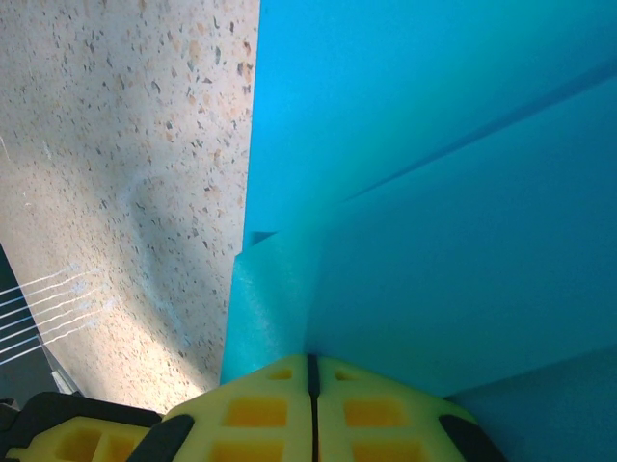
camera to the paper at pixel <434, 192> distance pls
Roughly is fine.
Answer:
0.06 m.
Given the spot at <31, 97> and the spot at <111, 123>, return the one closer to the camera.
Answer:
The spot at <111, 123>.
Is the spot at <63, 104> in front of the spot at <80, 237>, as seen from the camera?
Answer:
Yes.
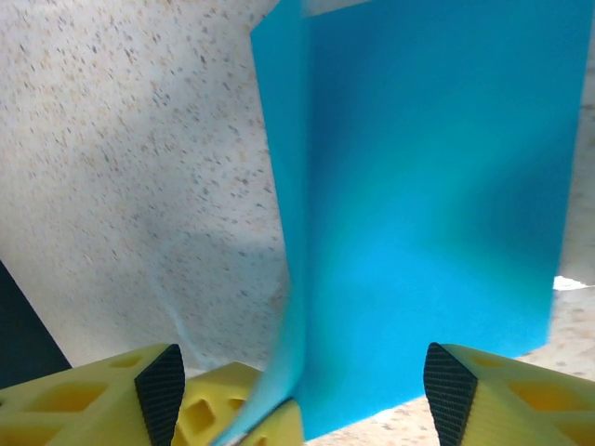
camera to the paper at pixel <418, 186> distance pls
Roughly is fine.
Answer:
0.11 m.
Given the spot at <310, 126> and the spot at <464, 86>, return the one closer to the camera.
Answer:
The spot at <464, 86>.
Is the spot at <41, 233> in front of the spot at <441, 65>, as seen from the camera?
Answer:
No.
